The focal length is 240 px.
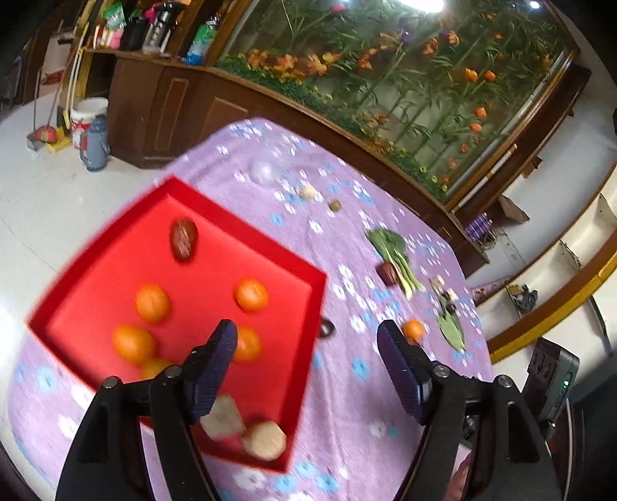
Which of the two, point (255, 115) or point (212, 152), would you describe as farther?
point (255, 115)

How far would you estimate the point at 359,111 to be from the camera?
1167 millimetres

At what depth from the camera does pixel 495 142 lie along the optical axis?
1.096 m

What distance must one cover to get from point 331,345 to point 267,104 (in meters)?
1.283

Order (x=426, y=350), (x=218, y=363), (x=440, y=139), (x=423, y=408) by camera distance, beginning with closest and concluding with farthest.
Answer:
(x=423, y=408) < (x=218, y=363) < (x=426, y=350) < (x=440, y=139)

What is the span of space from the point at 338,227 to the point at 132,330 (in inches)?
15.20

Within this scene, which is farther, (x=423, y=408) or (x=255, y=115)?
(x=255, y=115)

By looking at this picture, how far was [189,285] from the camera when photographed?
0.719 ft

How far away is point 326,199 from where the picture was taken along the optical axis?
0.500m

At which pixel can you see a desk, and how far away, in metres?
[347, 385], 0.251 metres

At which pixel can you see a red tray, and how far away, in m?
(116, 270), 0.174 m

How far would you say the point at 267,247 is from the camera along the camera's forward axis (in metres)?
0.289

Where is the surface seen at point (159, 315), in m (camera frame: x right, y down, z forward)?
(-0.124, 0.047, 0.168)

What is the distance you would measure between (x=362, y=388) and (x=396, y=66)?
1461 mm

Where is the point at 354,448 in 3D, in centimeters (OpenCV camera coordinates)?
(5.2, 20.9, 19.8)

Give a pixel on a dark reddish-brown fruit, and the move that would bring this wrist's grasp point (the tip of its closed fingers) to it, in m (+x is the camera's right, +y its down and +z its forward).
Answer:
(184, 239), offset (-0.125, -0.055, 0.088)

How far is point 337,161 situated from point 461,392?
0.713 meters

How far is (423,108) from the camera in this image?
1.093 meters

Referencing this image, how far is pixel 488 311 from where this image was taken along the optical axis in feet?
4.229

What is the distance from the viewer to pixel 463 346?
44.9cm
